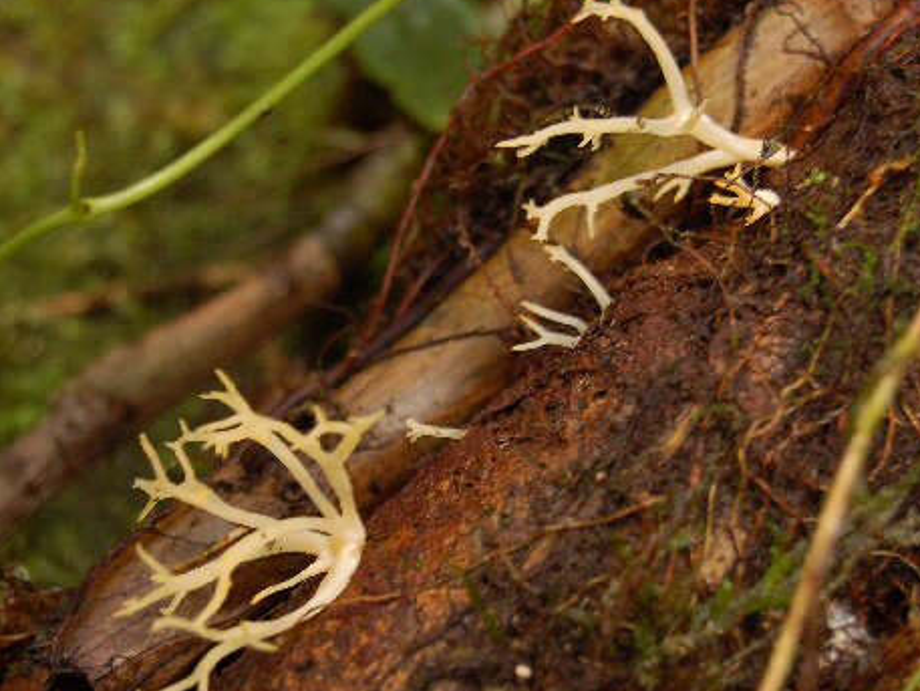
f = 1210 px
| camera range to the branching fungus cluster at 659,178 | 17.3 centimetres. |
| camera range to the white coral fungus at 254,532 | 15.7 centimetres. |
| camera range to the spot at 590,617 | 14.7 centimetres. |
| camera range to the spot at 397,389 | 19.3 centimetres. |
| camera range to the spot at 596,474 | 15.4 centimetres. |
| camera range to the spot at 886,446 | 15.1 centimetres. |
